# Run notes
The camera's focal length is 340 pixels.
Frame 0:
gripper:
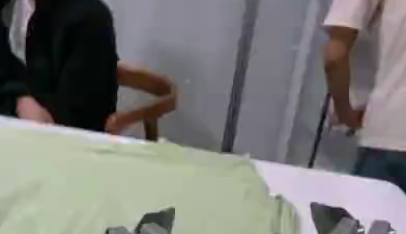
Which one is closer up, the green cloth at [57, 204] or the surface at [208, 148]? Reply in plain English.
From the camera's viewpoint, the closer of the green cloth at [57, 204] and the surface at [208, 148] is the green cloth at [57, 204].
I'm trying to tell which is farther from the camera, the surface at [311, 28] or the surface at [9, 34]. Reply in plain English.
Of the surface at [311, 28] and the surface at [9, 34], the more distant from the viewpoint is the surface at [311, 28].
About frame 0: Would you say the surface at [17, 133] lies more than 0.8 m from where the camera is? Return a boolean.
false
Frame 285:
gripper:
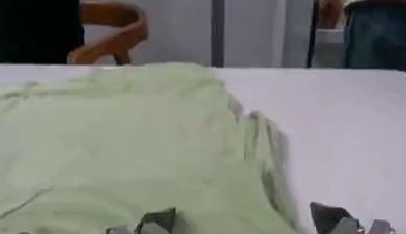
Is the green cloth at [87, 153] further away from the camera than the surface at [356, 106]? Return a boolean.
false
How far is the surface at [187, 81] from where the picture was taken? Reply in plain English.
The range from the camera to the surface at [187, 81] is 0.51 m.
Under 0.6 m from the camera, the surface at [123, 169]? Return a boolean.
true
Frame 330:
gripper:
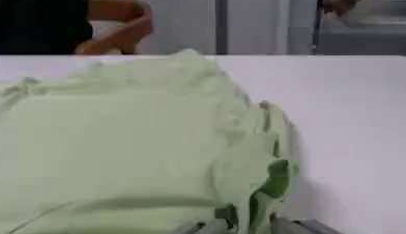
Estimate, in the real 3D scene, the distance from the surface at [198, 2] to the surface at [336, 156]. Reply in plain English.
In the real scene, the surface at [198, 2] and the surface at [336, 156] are separated by 1.62 m, point to point.
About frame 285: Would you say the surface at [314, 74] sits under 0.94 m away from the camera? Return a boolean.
true
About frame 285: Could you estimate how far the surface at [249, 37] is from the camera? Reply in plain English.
The distance between the lens and the surface at [249, 37] is 1.79 m.
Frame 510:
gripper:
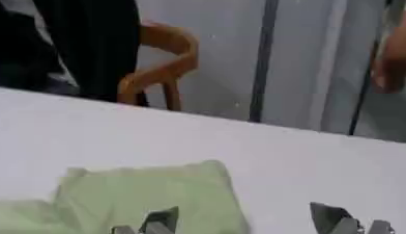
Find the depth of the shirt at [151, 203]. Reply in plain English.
Measured from the camera, the shirt at [151, 203] is 0.34 m away.
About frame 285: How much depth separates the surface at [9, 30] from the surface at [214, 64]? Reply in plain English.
The additional distance from the camera to the surface at [214, 64], beyond the surface at [9, 30], is 0.89 m.
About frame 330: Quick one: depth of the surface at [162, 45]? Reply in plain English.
The surface at [162, 45] has a depth from the camera of 1.88 m.
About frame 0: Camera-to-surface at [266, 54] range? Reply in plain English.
The range from the camera to the surface at [266, 54] is 1.85 m.
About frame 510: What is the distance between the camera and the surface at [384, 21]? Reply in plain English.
Along the camera's viewing axis, the surface at [384, 21] is 0.91 m out.
